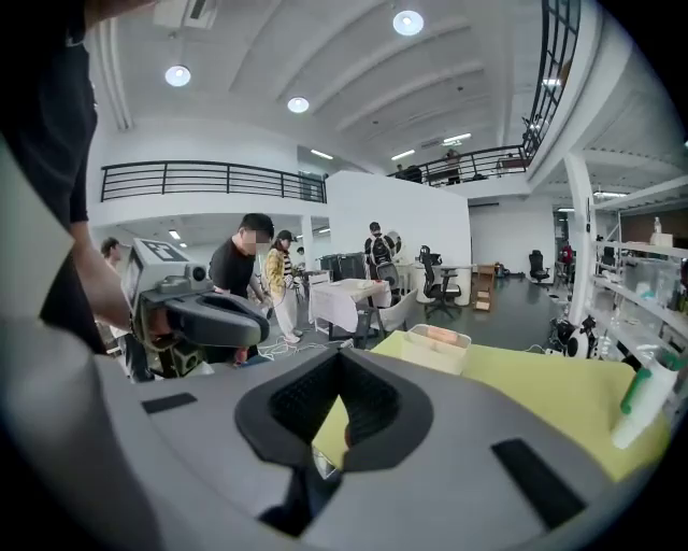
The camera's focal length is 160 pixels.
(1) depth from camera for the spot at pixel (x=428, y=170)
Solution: 4.4 meters
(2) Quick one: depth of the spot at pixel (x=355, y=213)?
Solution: 4.6 meters
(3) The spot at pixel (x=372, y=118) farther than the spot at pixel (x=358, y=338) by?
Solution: 3.0 meters
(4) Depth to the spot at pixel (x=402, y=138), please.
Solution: 6.0 meters
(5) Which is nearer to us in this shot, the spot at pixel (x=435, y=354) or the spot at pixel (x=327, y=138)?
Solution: The spot at pixel (x=435, y=354)
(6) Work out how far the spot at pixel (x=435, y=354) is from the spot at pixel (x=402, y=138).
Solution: 8.8 meters
